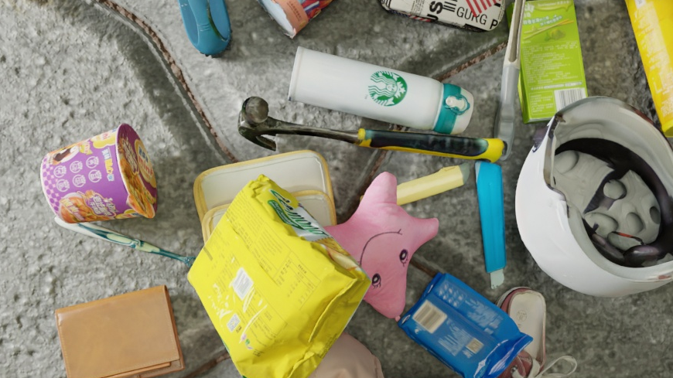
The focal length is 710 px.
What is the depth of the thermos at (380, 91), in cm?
87.6
